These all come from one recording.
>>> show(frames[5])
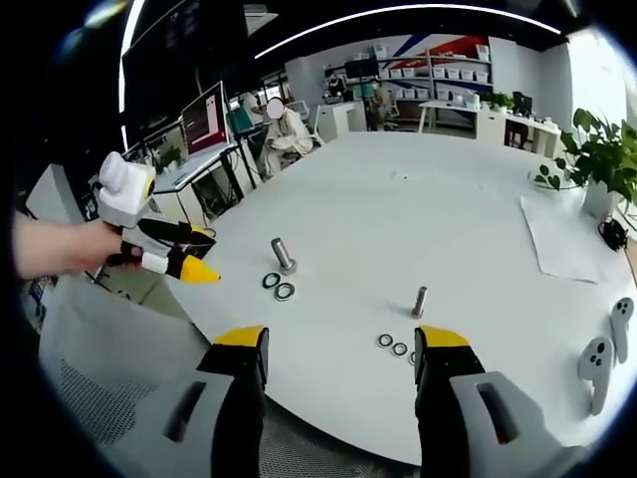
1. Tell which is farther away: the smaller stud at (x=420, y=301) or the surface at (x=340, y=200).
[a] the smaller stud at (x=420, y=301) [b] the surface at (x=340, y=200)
b
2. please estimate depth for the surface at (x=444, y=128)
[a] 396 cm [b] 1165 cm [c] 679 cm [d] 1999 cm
a
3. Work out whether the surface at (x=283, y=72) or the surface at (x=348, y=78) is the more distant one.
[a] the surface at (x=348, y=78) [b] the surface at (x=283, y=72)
b
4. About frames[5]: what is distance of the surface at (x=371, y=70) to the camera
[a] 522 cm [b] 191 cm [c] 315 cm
c
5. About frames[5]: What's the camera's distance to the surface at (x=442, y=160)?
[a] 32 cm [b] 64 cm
b
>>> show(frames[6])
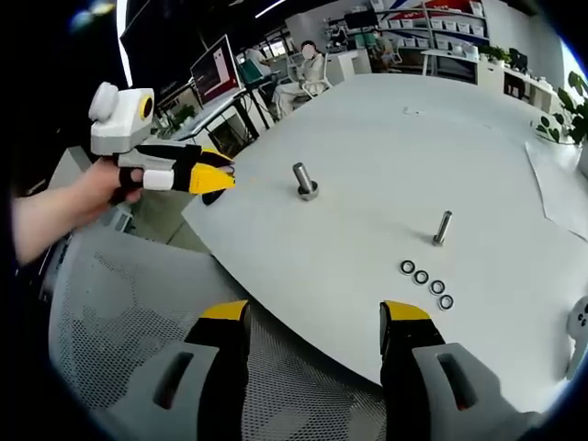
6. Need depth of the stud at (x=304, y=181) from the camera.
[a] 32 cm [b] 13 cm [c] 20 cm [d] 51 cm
a
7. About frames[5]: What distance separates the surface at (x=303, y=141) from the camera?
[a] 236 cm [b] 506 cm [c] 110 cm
a
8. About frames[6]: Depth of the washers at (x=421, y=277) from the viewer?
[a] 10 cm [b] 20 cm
b
